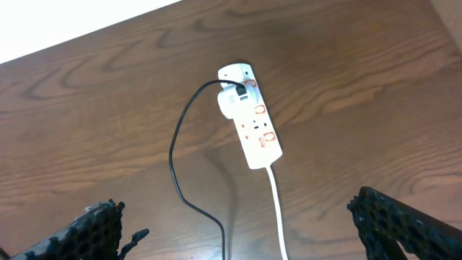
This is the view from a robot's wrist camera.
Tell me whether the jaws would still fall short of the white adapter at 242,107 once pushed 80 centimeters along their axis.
no
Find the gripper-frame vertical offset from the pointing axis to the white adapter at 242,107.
down 6.5 centimeters
